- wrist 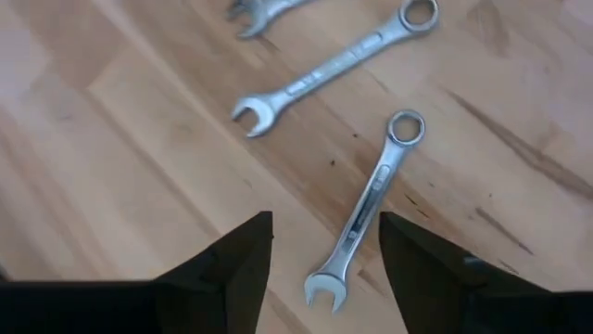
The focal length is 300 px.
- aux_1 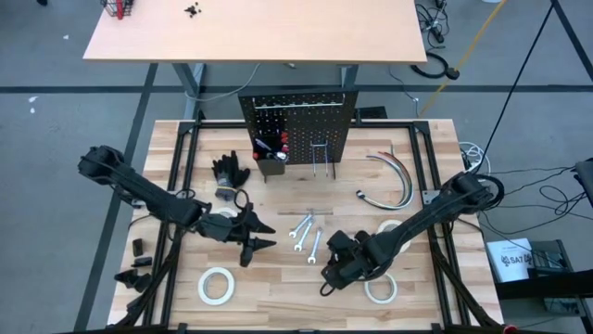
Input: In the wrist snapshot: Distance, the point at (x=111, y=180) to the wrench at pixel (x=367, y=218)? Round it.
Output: 0.17 m.
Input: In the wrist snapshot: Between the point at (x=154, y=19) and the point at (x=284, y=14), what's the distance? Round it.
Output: 0.09 m.
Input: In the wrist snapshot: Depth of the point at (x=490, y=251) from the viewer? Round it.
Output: 0.16 m.
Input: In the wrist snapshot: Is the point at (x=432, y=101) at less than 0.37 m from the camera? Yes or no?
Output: Yes.
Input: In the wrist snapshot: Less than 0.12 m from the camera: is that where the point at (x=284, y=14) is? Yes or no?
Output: No.
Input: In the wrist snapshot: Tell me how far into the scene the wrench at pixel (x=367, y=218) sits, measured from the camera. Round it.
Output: 0.17 m.
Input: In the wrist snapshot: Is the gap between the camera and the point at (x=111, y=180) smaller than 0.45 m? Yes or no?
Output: Yes.
